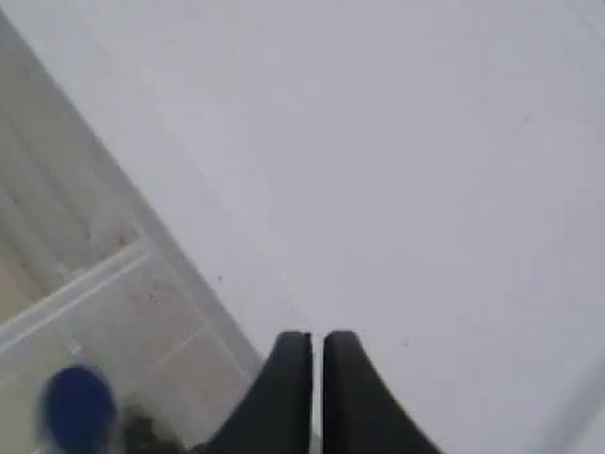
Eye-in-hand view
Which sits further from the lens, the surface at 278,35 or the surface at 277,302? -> Looks like the surface at 278,35.
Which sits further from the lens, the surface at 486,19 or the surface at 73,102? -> Looks like the surface at 486,19.
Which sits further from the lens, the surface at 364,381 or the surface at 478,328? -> Looks like the surface at 478,328.
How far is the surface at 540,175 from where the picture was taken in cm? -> It's about 27.0 centimeters away.
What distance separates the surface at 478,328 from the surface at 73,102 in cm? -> About 15.1 centimeters, straight-line.
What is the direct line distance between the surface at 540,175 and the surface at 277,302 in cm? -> ~13.6 centimeters
